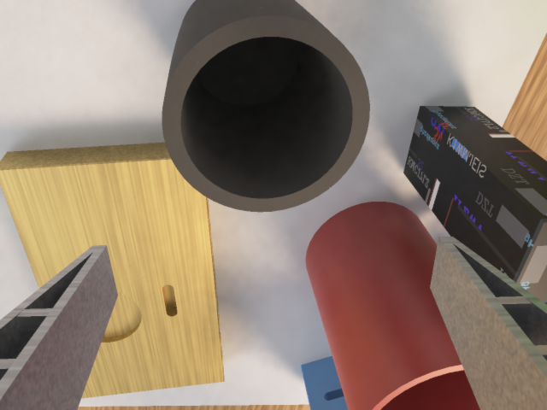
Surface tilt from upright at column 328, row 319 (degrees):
0°
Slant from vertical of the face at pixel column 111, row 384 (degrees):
90°
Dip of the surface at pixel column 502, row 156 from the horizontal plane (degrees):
90°
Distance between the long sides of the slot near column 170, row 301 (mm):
6 millimeters
